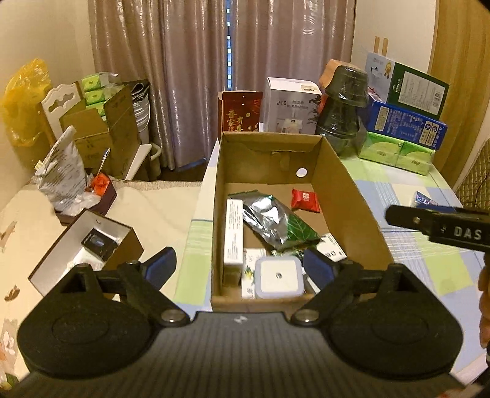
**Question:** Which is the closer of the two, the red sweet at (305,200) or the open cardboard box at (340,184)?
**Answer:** open cardboard box

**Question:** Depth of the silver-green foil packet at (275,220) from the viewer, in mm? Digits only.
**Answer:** 381

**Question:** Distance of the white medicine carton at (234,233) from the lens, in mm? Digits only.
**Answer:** 323

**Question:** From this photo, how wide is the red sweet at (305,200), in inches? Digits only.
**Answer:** 1.5

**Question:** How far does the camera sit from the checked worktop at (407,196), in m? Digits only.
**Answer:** 0.504

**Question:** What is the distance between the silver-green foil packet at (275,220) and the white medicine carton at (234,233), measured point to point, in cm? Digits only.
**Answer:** 9.0

